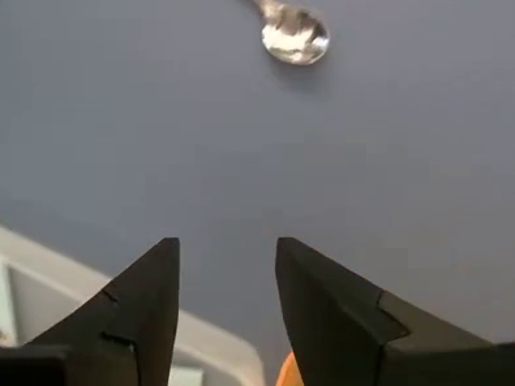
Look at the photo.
Going sideways, which direction moves the gripper away from the thin spoon at <296, 35>: right or left?
left
Does moving the gripper forward 200 millimetres result in the fingertips passing the thin spoon at <296, 35>?
yes
